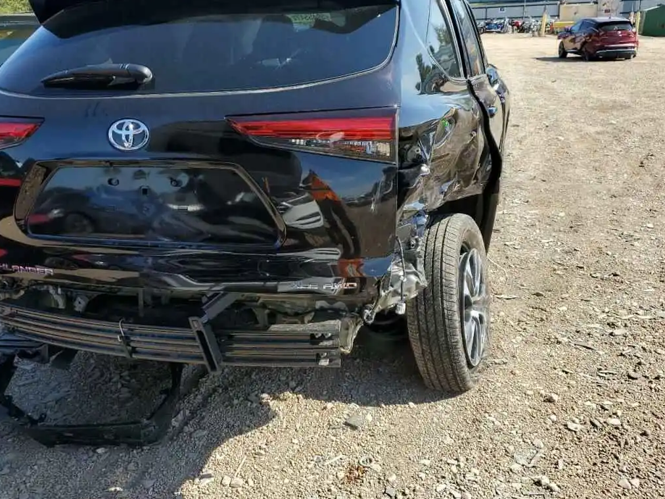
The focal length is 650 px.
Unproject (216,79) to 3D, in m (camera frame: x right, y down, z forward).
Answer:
(-0.42, -0.61, 2.37)

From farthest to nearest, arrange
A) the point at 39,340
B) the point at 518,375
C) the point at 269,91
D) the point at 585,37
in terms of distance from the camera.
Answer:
the point at 585,37 → the point at 518,375 → the point at 39,340 → the point at 269,91

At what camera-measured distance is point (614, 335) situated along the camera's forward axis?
3.79m

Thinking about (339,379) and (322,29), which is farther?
(339,379)

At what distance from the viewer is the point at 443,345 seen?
2.99 m

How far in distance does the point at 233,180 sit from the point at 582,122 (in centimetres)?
969

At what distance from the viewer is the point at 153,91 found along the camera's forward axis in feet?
7.82

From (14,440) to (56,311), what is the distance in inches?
34.5

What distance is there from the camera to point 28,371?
3631 mm

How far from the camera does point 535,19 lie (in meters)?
56.7

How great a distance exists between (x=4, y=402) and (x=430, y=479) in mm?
1887

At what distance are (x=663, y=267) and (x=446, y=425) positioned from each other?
8.51 feet

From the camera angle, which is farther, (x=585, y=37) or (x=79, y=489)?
(x=585, y=37)

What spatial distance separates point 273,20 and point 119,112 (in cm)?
68

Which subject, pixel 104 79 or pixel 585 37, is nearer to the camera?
pixel 104 79

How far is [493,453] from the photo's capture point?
9.37 ft

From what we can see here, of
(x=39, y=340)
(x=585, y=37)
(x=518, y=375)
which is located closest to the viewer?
(x=39, y=340)

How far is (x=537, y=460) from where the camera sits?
2.80 metres

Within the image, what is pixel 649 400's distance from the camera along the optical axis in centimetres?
315

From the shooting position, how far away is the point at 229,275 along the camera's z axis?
2358mm

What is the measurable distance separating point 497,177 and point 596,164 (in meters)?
4.56

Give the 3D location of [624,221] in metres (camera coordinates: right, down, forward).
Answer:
(2.60, -0.25, 5.83)

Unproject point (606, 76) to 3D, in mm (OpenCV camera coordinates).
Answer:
(7055, -4454, 16874)
